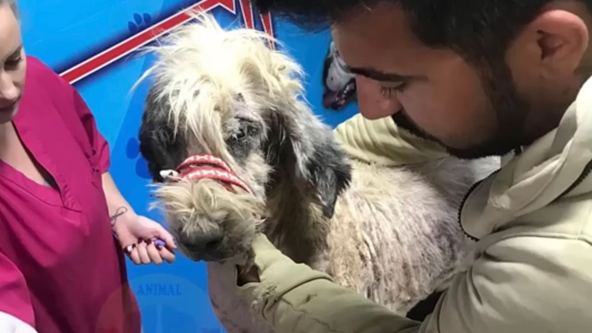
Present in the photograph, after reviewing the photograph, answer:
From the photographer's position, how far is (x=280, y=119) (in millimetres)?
1126

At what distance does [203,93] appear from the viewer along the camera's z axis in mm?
1034

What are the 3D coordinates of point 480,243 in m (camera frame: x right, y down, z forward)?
(0.19, 0.08, 0.69)

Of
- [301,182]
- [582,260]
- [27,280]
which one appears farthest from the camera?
[301,182]

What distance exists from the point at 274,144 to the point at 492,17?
61cm

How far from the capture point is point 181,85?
1050mm

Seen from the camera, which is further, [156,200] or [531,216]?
[156,200]

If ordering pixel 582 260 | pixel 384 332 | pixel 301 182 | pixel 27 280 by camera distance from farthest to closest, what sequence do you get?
pixel 301 182
pixel 27 280
pixel 384 332
pixel 582 260

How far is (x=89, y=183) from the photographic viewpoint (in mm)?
1068

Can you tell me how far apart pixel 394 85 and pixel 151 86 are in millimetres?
587

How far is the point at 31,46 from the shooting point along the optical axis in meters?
1.60

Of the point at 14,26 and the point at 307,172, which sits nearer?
the point at 14,26

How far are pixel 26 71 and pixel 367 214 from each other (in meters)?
0.62

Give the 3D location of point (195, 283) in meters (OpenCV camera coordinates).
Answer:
(-0.22, 0.26, 1.49)

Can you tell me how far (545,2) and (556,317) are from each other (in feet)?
0.88

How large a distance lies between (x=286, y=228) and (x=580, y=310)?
0.64 m

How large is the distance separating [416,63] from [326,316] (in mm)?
354

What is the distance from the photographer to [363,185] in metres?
1.26

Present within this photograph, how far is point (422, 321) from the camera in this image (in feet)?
2.78

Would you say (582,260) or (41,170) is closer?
(582,260)

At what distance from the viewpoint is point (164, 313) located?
4.92 feet

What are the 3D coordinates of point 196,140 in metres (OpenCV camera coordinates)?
(-0.15, -0.04, 1.04)

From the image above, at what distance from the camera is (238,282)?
3.26 feet
